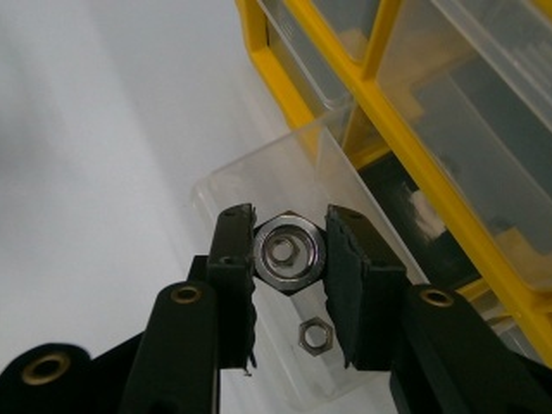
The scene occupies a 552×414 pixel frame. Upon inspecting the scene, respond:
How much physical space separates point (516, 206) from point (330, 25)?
0.123 m

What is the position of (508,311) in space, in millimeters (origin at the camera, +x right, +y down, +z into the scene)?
(98, 44, 165)

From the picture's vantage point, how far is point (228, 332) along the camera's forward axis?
78 millimetres

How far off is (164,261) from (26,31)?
0.288 metres

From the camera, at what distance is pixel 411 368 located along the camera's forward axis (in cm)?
7.3

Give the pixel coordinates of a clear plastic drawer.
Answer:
(249, 173)

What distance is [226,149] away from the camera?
1.019 ft

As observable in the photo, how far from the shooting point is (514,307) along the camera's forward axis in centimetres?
16.0

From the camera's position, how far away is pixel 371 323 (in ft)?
0.258

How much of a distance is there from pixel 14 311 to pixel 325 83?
0.279 metres

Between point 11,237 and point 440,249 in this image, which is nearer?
point 440,249

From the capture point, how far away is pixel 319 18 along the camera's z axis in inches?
7.93

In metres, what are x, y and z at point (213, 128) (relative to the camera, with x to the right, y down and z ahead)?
(-0.054, -0.067, 0.318)

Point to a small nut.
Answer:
[313, 335]

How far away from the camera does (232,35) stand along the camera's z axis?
349 millimetres

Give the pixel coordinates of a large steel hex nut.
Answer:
(288, 250)

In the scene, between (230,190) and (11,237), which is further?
(11,237)

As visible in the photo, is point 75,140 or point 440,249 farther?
point 75,140

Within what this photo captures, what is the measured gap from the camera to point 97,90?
33.5 centimetres

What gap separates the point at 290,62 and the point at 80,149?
7.63 inches
